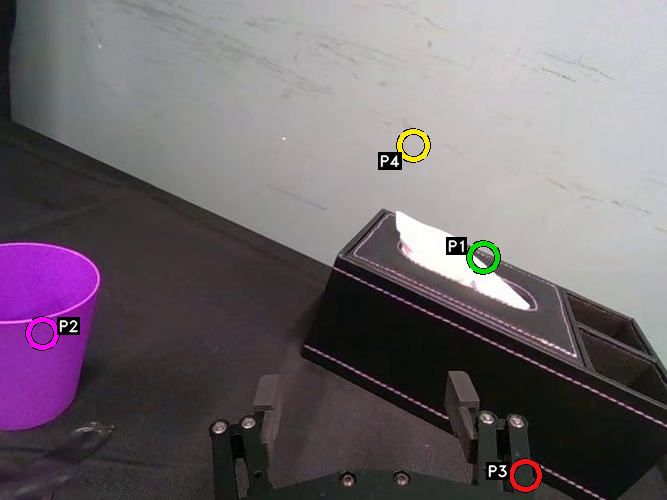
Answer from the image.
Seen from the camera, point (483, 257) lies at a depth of thirty-six centimetres.
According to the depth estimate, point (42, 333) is eighteen centimetres from the camera.
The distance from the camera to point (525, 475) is thirteen centimetres.
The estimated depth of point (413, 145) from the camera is sixty-three centimetres.
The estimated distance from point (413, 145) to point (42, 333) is fifty-five centimetres.
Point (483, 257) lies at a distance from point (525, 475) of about twenty-four centimetres.
